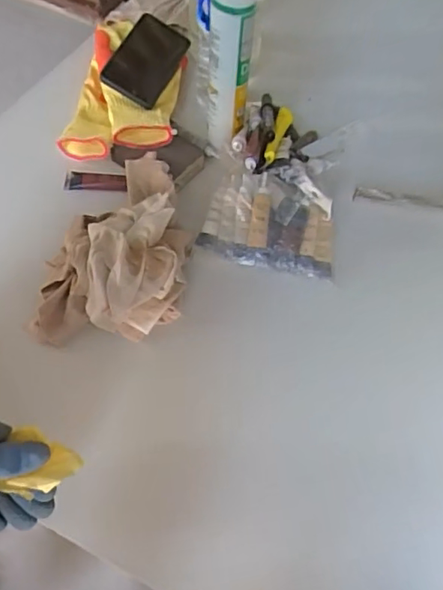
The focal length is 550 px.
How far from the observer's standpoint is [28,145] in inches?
29.14

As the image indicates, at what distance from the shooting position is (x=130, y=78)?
0.816m

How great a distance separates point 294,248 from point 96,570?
88.7 cm

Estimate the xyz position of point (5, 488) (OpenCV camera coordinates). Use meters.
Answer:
(-0.169, 0.152, 0.431)

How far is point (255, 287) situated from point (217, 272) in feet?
0.160

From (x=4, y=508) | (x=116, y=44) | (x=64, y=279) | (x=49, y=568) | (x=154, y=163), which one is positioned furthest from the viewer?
(x=49, y=568)

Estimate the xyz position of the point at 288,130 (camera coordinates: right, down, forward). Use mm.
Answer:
(94, -228, 783)

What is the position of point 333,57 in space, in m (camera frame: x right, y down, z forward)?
(0.182, -0.383, 0.916)

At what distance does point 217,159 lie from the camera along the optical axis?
751mm

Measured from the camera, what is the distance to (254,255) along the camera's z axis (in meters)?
0.649

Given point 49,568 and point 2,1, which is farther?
point 2,1

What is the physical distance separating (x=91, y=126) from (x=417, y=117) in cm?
49.1

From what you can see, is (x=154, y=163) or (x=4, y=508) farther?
(x=154, y=163)

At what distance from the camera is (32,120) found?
0.758m

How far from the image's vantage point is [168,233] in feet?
2.118

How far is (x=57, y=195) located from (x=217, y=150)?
21.2 cm

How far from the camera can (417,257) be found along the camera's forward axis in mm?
688

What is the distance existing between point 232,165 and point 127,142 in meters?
0.137

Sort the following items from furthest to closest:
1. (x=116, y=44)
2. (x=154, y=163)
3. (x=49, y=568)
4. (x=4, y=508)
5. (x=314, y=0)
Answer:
(x=49, y=568) > (x=314, y=0) > (x=116, y=44) > (x=154, y=163) > (x=4, y=508)

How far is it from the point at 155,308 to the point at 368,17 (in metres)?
0.729

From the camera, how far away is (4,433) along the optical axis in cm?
44.5

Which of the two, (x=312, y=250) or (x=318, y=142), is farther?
(x=318, y=142)

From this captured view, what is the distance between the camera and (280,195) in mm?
668
